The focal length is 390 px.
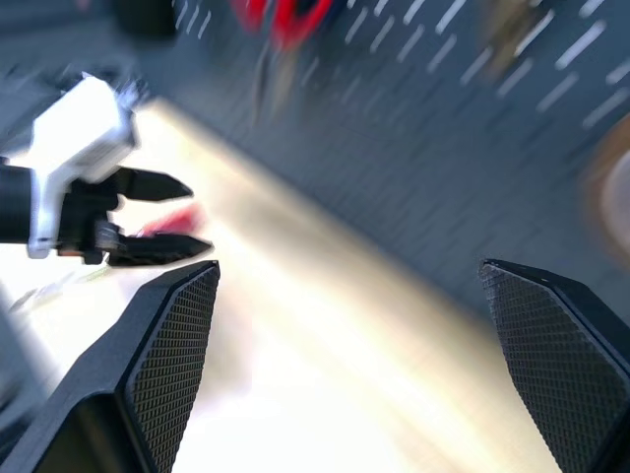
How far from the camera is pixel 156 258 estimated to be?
31.2cm

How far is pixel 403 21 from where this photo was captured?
0.808 ft

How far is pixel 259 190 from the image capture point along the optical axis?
49.5cm

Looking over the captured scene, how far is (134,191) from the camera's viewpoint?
0.326 meters

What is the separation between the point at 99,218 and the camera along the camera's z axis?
280 millimetres

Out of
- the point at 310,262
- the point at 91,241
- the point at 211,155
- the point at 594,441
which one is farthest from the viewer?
the point at 211,155

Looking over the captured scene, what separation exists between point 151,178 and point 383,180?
20.4 cm

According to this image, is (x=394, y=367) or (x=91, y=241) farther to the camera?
(x=394, y=367)

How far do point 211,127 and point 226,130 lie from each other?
0.042m

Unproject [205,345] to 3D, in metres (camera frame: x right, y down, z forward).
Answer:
(-0.026, 0.027, 0.095)

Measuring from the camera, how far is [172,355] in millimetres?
73

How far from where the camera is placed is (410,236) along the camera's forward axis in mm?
364

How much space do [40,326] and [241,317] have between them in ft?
0.601

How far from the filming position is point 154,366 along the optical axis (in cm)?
6.6

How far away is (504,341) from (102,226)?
0.273 metres

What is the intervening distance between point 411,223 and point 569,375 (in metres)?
0.288

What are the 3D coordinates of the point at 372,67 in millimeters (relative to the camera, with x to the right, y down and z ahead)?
(45, -123, 283)

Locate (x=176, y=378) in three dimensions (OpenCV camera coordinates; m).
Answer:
(-0.026, 0.027, 0.074)

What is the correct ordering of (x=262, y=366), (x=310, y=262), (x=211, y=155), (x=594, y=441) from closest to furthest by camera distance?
(x=594, y=441), (x=262, y=366), (x=310, y=262), (x=211, y=155)

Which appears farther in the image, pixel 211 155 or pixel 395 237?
pixel 211 155

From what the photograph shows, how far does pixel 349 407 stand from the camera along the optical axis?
30.5cm

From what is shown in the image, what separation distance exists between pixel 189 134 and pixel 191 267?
546mm
